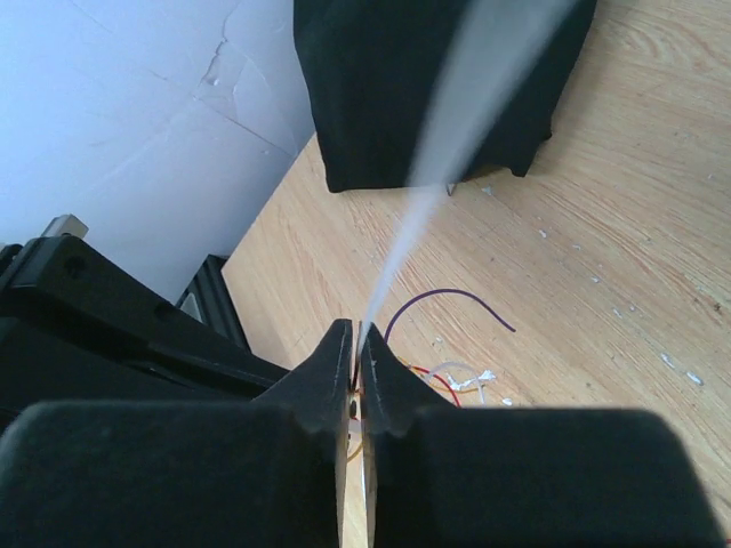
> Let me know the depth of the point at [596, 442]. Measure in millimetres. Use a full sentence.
The distance between the camera and the point at [596, 442] comes out to 32 mm.
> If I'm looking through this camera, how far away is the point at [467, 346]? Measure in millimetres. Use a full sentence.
The camera sees the point at [467, 346] at a depth of 345 mm.
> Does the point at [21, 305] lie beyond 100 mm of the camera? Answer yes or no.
yes
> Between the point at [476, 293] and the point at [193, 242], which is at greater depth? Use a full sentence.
For the point at [476, 293] versus the point at [193, 242], the deeper object is the point at [193, 242].
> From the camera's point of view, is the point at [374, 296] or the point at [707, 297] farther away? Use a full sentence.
Ranking the point at [707, 297] and the point at [374, 296] by depth, the farther comes out as the point at [374, 296].
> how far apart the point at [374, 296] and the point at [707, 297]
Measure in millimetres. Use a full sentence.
The straight-line distance between the point at [374, 296] and the point at [707, 297] is 258 mm.
